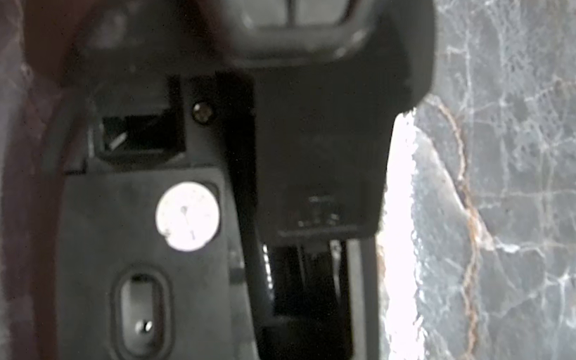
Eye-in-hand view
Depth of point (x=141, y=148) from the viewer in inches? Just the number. 3.0
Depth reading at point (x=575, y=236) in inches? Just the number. 5.0
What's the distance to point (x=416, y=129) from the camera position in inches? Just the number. 4.7
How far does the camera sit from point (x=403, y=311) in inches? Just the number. 4.6
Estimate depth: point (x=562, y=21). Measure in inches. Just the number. 5.1
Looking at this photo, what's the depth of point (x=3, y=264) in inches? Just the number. 3.8
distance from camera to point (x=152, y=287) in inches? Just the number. 2.9
